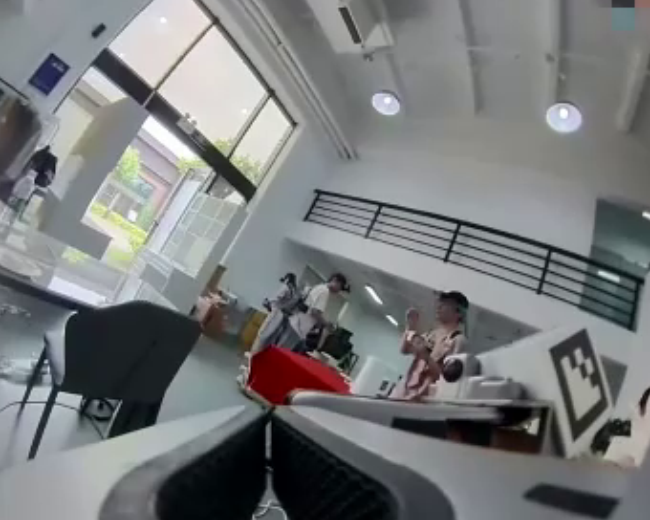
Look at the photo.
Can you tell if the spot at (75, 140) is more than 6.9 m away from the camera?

no

